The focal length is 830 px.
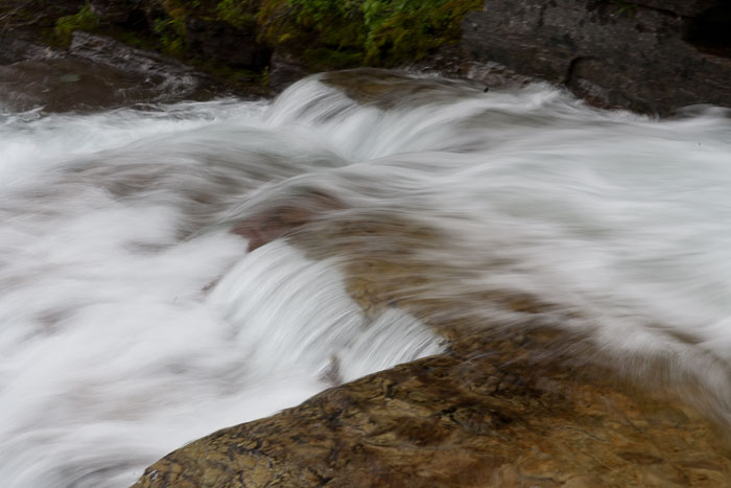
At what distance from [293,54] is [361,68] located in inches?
47.7

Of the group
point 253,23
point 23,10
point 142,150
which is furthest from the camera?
point 23,10

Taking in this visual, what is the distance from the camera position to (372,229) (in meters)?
3.74

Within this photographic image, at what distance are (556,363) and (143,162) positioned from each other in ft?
12.6

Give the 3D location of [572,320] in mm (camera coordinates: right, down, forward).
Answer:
(725, 266, 2889)

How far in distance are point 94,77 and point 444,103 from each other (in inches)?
169

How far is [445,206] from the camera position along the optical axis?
4.38 metres

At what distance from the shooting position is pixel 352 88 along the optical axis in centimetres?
684

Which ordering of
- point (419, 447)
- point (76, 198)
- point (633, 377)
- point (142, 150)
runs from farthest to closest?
point (142, 150) → point (76, 198) → point (633, 377) → point (419, 447)

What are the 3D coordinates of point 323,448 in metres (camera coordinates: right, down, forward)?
(-0.11, 0.52, 2.09)

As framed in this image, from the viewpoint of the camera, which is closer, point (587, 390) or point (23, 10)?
point (587, 390)

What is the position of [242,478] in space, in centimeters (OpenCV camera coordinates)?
(-30, 57, 203)

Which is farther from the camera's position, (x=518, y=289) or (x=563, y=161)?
(x=563, y=161)

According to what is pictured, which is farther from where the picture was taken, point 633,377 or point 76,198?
point 76,198

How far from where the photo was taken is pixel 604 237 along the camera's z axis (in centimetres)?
396

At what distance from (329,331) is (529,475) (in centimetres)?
122

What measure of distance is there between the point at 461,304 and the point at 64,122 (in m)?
5.44

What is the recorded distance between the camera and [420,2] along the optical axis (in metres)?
7.97

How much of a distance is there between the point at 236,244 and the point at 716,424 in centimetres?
245

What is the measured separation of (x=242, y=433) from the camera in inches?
86.4

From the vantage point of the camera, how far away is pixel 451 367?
2463 mm

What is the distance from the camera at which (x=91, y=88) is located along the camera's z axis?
8.37 meters

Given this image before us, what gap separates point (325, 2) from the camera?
837 centimetres
